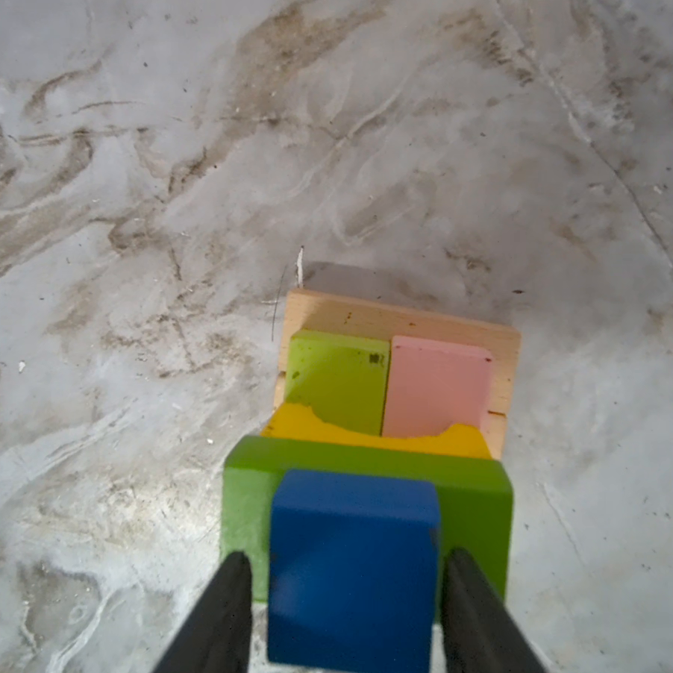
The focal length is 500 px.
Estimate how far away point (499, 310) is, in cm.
16.9
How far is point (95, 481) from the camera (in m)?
0.19
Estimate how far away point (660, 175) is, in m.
0.16
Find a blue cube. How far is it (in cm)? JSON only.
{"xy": [351, 527], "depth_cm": 8.6}
